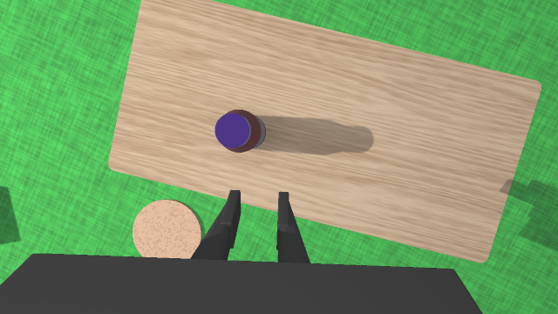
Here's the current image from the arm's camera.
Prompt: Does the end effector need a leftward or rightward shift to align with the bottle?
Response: left

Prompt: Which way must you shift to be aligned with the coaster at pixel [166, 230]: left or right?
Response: left

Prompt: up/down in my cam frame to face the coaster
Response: down

